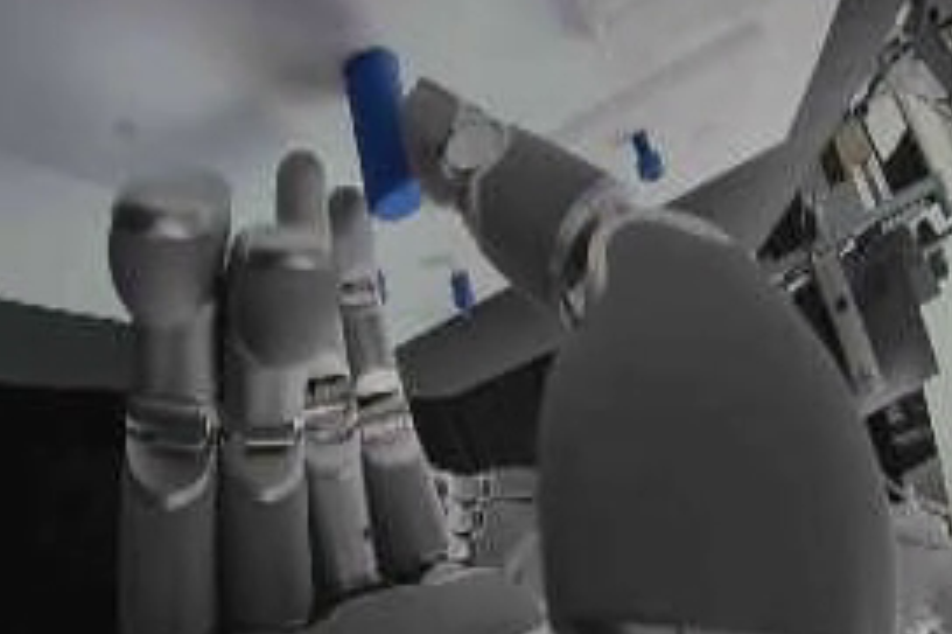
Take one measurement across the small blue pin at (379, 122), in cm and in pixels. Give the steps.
True span ≈ 4.1 cm
Edge pixels: (368, 52), (395, 218)
Span in pixels = √((395 - 368)² + (218 - 52)²) = 168 px
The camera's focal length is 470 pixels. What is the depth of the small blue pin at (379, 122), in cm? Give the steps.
Depth = focal length · true span / span in pixels = 470 · 4.1 / 168 = 11.5 cm
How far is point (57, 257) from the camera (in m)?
0.150
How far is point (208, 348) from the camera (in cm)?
7.2
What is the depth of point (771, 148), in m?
0.316
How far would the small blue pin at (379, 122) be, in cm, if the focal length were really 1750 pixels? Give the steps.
Depth = focal length · true span / span in pixels = 1750 · 4.1 / 168 = 42.7 cm
